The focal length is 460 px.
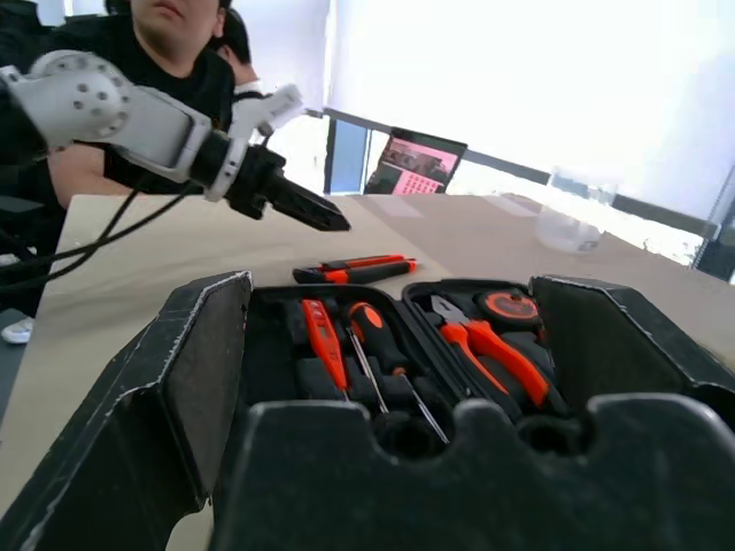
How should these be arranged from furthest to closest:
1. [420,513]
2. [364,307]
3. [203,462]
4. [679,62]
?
[679,62], [364,307], [203,462], [420,513]

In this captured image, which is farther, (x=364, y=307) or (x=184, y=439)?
(x=364, y=307)

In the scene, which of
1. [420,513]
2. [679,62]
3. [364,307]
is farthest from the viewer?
[679,62]

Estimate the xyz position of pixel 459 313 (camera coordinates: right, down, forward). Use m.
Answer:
(0.078, 0.033, 0.364)

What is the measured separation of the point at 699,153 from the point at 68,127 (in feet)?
2.84

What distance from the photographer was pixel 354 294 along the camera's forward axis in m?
0.37

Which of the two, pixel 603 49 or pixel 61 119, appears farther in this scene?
pixel 603 49

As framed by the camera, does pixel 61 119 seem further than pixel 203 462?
Yes

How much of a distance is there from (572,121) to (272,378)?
839 mm

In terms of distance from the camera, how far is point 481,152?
1056 millimetres

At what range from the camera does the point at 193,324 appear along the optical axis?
2.66 inches

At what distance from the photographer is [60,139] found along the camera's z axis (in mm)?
302

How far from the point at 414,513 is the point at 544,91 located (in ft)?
3.42

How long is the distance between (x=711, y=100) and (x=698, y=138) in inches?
2.28

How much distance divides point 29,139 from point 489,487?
356 millimetres

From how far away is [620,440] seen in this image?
4.8 centimetres

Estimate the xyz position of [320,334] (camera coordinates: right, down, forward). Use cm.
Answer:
(-2.9, 4.3, 31.3)

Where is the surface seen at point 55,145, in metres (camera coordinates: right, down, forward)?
(-0.210, -0.087, 0.304)

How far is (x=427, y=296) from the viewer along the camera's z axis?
38.7 cm

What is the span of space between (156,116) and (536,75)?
85.6 centimetres

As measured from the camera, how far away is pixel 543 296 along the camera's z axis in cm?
9.8

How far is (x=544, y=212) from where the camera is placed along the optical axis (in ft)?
2.07

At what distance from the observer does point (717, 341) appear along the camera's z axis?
458 millimetres
